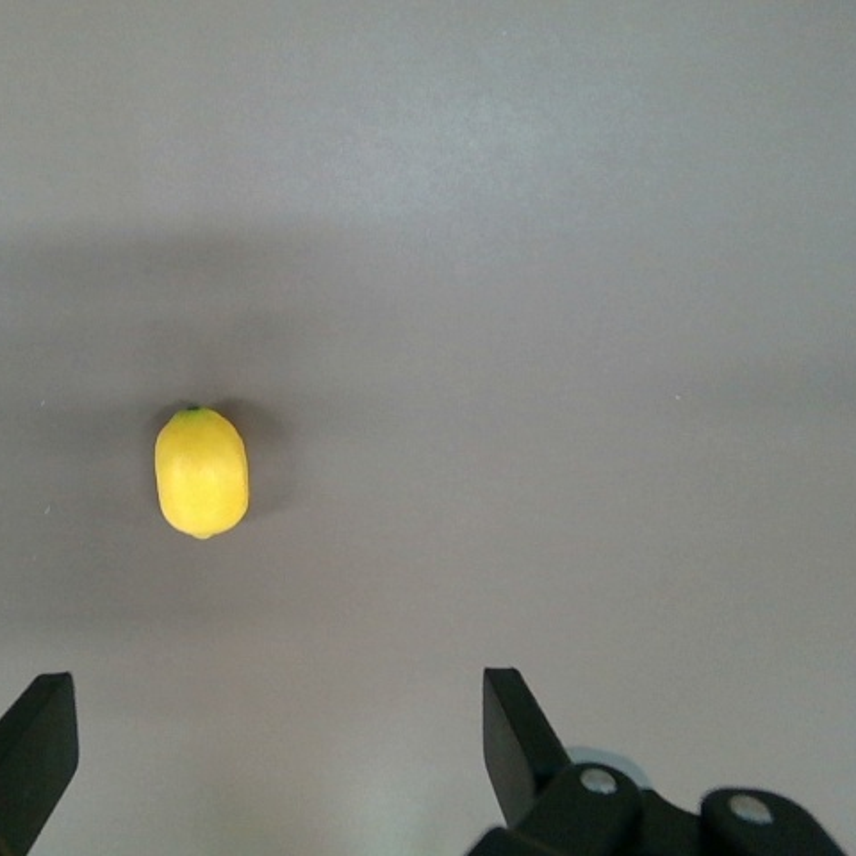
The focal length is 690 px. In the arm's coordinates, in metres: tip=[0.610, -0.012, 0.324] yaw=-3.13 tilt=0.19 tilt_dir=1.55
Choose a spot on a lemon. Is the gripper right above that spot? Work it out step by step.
Lemon: pixel (200, 453)
Spot straight below the gripper: (307, 374)
Error right in the image ≈ -0.067 m
Error up in the image ≈ -0.038 m
Image right, in the arm's axes = (cos(yaw), sin(yaw)) = (cos(-3.13), sin(-3.13)) = (-1.000, -0.012)
Image up, in the arm's axes = (-sin(yaw), cos(yaw)) = (0.012, -1.000)
Move = error right · image right + error up · image up = -0.067 · (-1.000, -0.012) + (-0.038) · (0.012, -1.000) = (0.067, 0.039) m
Goal = tip + move = (0.610, -0.012) + (0.067, 0.039) = (0.677, 0.027) m
Distance to move = √(0.067² + 0.039²) = 0.078 m
Lined up (within 0.02 m)? 0.078 ≥ 0.02, so no
